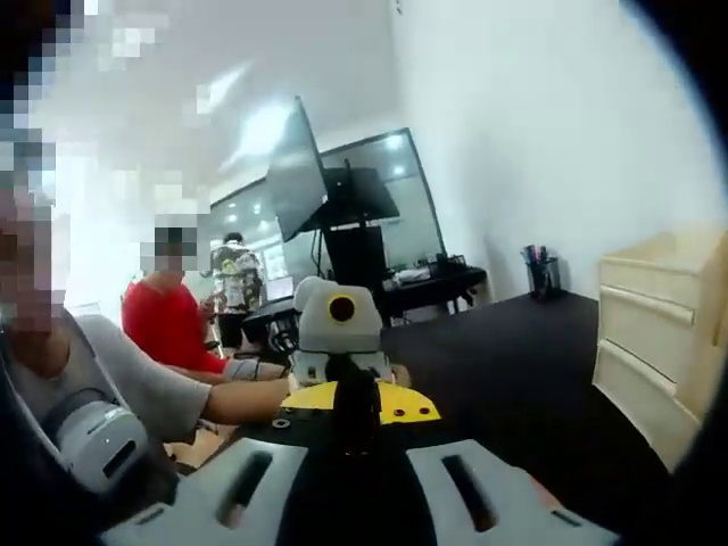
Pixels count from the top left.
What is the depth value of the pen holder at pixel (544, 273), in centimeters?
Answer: 46.4 cm
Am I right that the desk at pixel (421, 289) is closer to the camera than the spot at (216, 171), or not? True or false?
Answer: true
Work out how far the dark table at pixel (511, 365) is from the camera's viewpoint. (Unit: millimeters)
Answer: 281 mm
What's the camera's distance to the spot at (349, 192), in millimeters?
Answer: 1136 mm
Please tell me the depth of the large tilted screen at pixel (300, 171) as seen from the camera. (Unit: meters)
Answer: 0.671 m
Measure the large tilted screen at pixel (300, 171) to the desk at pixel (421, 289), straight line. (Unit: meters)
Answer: 0.858 m
